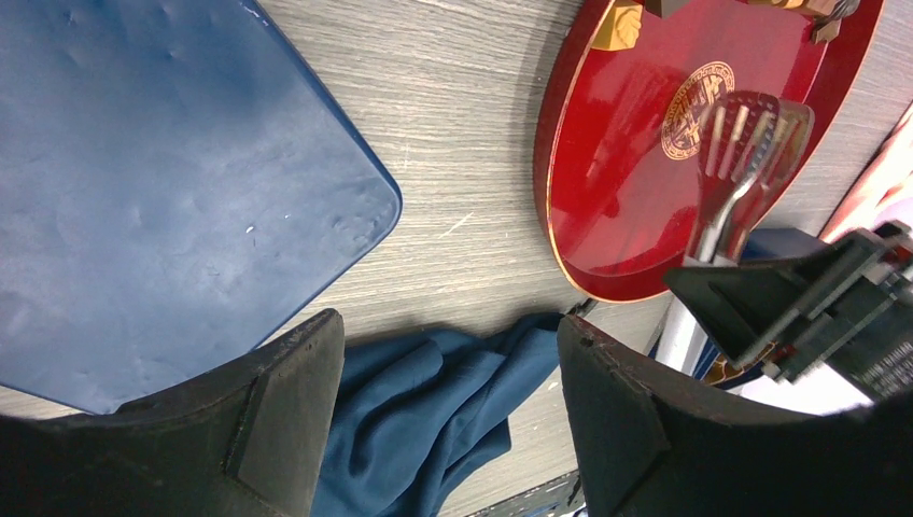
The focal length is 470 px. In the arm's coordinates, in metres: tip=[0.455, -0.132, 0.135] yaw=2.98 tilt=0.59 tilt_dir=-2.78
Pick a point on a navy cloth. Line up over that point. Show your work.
Navy cloth: at (435, 385)
Where the gripper would land: (342, 194)
Error right in the picture: about 0.040 m
Error up in the picture: about -0.143 m
Picture right, in the arm's axes = (cos(yaw), sin(yaw)) = (cos(2.98), sin(2.98)) = (-0.987, 0.161)
Picture up, in the arm's axes = (-sin(yaw), cos(yaw)) = (-0.161, -0.987)
Move = error right * picture right + error up * picture up = 0.040 * (-0.987, 0.161) + (-0.143) * (-0.161, -0.987) = (-0.016, 0.148) m
Goal = tip + move = (0.455, -0.132) + (-0.016, 0.148) = (0.439, 0.016) m
Distance to move = sqrt((-0.016)^2 + 0.148^2) = 0.149 m
Lined up already (within 0.02 m)? 0.149 >= 0.02, so no
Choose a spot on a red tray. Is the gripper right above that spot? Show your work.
Red tray: at (616, 161)
Where the gripper would land: (342, 194)
Error right in the picture: about 0.191 m
Error up in the picture: about -0.023 m, ignoring height (the point only appears above the landing spot because of the viewpoint)
Picture right, in the arm's axes = (cos(yaw), sin(yaw)) = (cos(2.98), sin(2.98)) = (-0.987, 0.161)
Picture up, in the arm's axes = (-sin(yaw), cos(yaw)) = (-0.161, -0.987)
Move = error right * picture right + error up * picture up = 0.191 * (-0.987, 0.161) + (-0.023) * (-0.161, -0.987) = (-0.185, 0.053) m
Goal = tip + move = (0.455, -0.132) + (-0.185, 0.053) = (0.270, -0.079) m
Distance to move = sqrt((-0.185)^2 + 0.053^2) = 0.192 m
Lined up (within 0.02 m)? 0.192 >= 0.02, so no
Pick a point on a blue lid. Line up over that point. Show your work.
Blue lid: at (200, 193)
Where the gripper would land: (342, 194)
Error right in the picture: about -0.059 m
Error up in the picture: about 0.014 m
Picture right, in the arm's axes = (cos(yaw), sin(yaw)) = (cos(2.98), sin(2.98)) = (-0.987, 0.161)
Picture up, in the arm's axes = (-sin(yaw), cos(yaw)) = (-0.161, -0.987)
Move = error right * picture right + error up * picture up = -0.059 * (-0.987, 0.161) + 0.014 * (-0.161, -0.987) = (0.056, -0.023) m
Goal = tip + move = (0.455, -0.132) + (0.056, -0.023) = (0.511, -0.155) m
Distance to move = sqrt(0.056^2 + (-0.023)^2) = 0.061 m
Lined up already (within 0.02 m)? 0.061 >= 0.02, so no
